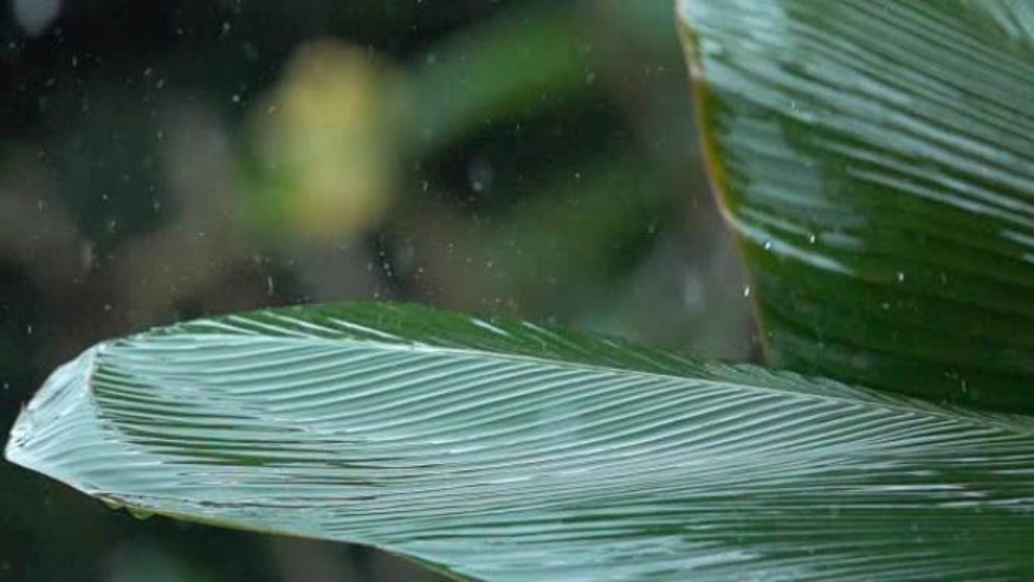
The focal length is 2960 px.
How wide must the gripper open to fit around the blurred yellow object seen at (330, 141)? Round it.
roughly 0.1 m

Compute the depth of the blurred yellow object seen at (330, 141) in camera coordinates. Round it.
roughly 2.1 m

